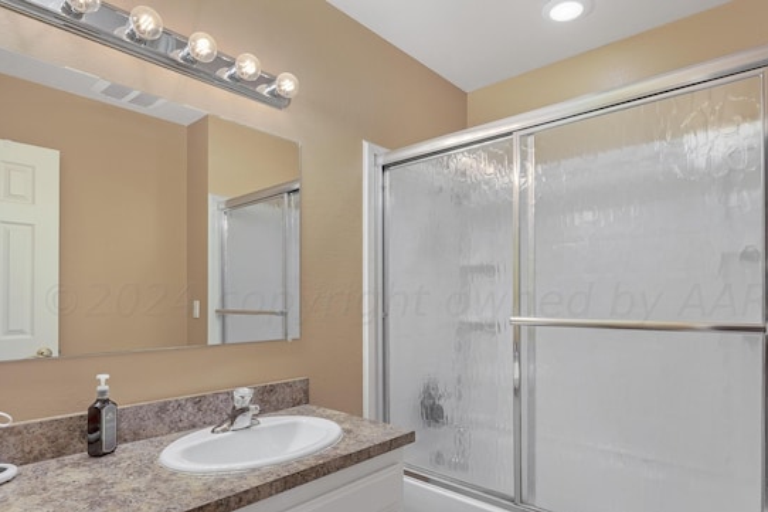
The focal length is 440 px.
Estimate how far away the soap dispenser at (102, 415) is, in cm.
113.6
